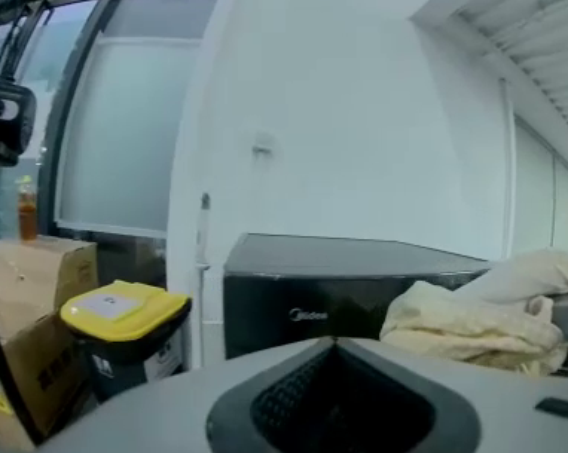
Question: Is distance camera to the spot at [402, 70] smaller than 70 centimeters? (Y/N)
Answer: N.

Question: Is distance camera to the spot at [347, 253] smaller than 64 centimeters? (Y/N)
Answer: Y.

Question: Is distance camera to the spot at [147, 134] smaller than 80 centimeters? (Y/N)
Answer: N.

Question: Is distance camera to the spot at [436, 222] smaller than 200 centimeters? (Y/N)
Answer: Y.

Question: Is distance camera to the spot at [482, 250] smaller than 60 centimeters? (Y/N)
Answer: N.

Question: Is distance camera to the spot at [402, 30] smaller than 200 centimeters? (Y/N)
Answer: Y.

